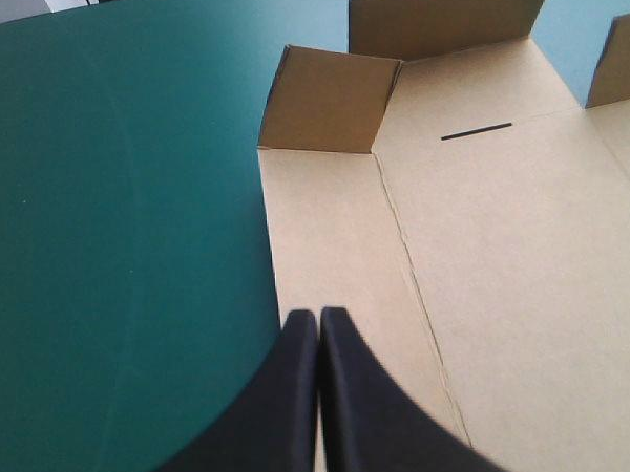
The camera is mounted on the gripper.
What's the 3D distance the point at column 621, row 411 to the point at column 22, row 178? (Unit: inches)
Roughly 18.6 in.
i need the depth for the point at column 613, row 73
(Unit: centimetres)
That's 40.6 cm.
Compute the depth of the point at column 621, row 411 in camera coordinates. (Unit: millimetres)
Looks like 307 mm.
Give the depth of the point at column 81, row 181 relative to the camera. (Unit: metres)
I'd estimate 0.438 m.
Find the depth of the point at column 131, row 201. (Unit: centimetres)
42.1 cm.
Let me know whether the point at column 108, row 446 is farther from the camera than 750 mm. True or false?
false
